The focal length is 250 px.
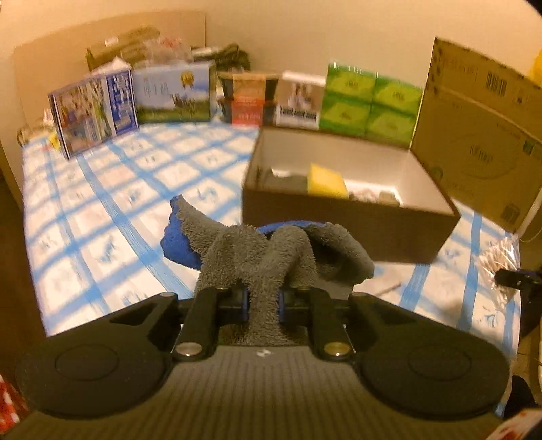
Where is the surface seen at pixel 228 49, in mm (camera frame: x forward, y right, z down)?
(1315, -220, -1023)

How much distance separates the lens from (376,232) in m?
0.341

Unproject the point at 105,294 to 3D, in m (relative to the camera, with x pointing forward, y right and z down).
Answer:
(0.300, -0.228, 0.116)

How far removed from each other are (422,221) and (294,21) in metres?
1.304

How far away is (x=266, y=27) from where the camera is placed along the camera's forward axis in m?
1.194

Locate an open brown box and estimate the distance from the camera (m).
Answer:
(338, 216), 0.330 m

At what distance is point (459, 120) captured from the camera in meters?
0.446

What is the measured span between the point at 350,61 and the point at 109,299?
4.302 ft

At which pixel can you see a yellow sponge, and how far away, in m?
(327, 180), 0.447 m

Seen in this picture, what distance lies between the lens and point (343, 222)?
0.336 m

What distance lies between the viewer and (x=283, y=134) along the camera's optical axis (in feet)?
1.680

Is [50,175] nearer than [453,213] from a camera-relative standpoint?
No

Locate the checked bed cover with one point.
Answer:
(112, 189)

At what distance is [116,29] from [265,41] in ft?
2.991

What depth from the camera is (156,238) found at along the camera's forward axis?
1.296 ft

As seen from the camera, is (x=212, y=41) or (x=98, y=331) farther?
(x=212, y=41)

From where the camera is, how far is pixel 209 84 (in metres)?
0.719

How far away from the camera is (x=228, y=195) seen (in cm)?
49.4

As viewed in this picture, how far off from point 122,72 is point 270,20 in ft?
3.250

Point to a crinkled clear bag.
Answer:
[501, 264]

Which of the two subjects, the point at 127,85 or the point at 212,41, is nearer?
the point at 127,85
